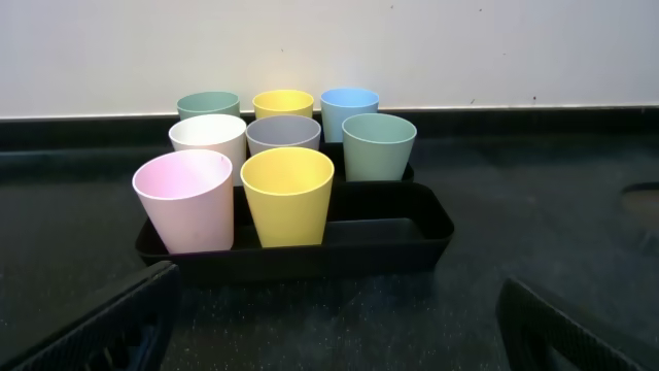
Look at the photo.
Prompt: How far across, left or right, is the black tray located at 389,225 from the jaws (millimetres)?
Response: right: 55 mm

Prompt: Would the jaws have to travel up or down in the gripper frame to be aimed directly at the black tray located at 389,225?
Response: down

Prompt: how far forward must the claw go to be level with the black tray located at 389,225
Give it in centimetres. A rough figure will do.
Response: about 23 cm

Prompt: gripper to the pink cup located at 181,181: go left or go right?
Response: left

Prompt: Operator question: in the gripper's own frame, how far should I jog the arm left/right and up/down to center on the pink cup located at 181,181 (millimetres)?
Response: left: 135 mm; down: 52 mm

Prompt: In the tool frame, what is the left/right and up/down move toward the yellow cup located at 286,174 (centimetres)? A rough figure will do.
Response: left: 4 cm; down: 5 cm

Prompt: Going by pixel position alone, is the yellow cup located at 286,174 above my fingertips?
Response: yes

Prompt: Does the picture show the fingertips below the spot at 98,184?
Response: yes

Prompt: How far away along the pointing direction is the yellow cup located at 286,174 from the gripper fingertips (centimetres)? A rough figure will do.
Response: about 20 cm

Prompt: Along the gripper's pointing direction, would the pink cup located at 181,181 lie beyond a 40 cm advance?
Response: no

